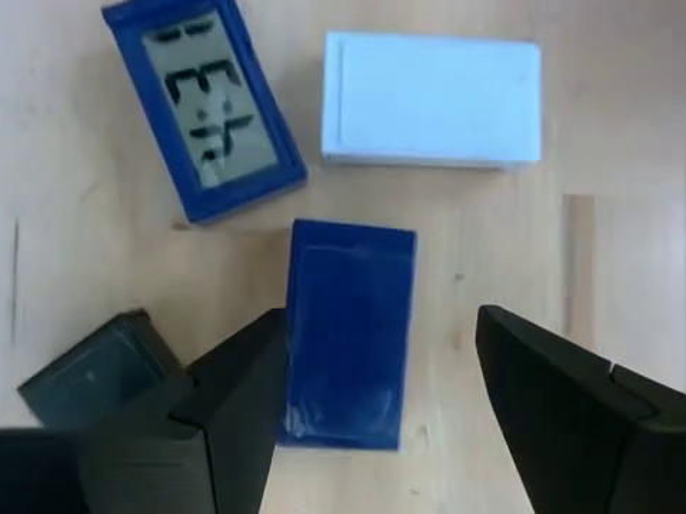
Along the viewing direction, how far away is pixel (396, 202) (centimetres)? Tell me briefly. Looking through the camera, pixel (396, 202) is about 14.4 cm away.
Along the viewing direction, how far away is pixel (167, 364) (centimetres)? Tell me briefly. Looking through the camera, pixel (167, 364) is about 12.8 cm away.
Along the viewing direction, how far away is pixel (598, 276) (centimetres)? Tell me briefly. Looking through the camera, pixel (598, 276) is about 14.9 cm away.
